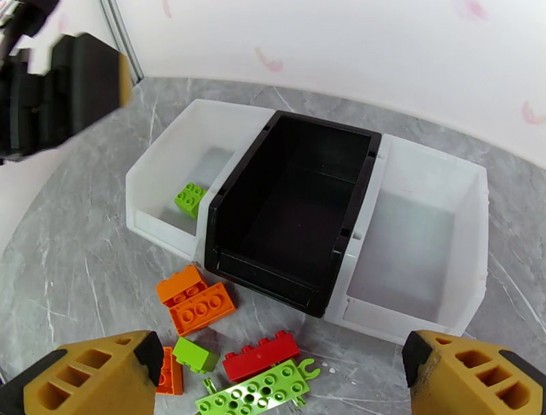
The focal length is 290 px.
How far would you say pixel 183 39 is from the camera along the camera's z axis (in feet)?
1.65

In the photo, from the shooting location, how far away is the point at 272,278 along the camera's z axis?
0.24 metres

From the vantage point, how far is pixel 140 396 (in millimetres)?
69

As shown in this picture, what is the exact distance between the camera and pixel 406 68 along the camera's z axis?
37.0cm

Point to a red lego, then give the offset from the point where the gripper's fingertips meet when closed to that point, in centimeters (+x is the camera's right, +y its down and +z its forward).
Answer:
(263, 354), offset (-1.7, 7.0, 12.2)

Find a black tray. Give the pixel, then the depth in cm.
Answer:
(294, 205), 32.7 cm

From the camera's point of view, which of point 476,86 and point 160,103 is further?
point 160,103

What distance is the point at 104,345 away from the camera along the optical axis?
0.07 meters

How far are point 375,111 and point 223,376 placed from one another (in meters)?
0.41

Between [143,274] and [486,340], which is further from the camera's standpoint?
[143,274]

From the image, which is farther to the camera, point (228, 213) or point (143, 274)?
point (143, 274)

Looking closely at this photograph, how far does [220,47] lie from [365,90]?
0.961 feet

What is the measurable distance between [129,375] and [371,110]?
1.466 feet

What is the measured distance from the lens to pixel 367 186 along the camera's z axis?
238 millimetres

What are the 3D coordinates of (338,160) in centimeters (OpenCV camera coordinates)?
(6.5, -5.5, 32.0)

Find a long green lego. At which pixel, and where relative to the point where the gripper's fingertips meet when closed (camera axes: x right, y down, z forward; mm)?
(252,390), offset (-25, 97, 105)

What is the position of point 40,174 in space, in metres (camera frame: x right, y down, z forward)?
(-0.565, -0.081, 0.477)

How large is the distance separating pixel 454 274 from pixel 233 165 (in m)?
0.24

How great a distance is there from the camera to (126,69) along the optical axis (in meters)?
0.14

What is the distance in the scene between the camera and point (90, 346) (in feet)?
0.22
